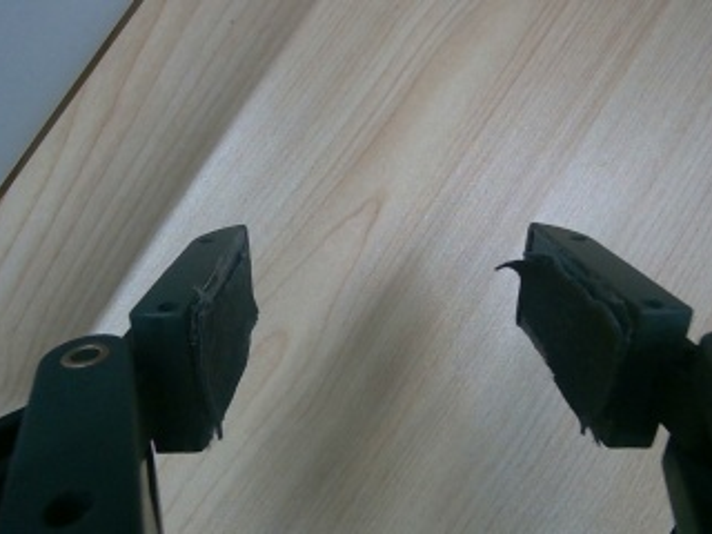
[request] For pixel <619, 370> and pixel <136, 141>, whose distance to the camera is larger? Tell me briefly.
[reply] Pixel <136, 141> is deeper.
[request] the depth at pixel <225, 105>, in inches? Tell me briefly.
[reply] 5.8 inches, roughly.
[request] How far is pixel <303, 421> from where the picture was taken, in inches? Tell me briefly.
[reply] Looks like 5.5 inches.
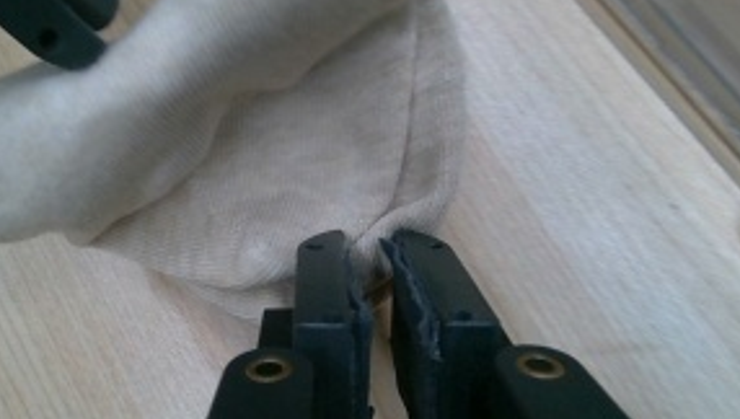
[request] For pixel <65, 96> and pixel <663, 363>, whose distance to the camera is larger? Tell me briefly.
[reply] Pixel <663, 363> is deeper.
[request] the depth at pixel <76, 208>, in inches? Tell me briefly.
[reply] 3.6 inches, roughly.
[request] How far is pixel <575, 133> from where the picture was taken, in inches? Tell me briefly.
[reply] Looks like 5.0 inches.
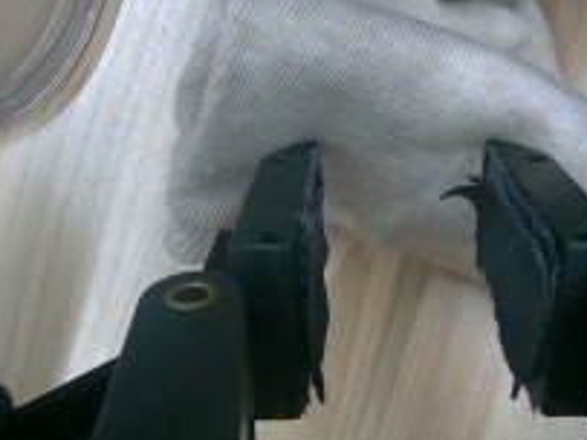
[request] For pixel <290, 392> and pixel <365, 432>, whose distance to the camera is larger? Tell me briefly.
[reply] Pixel <365, 432> is deeper.
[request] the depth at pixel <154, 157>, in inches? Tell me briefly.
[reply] 6.0 inches, roughly.
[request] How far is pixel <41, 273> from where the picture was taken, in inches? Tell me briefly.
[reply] Looks like 6.0 inches.
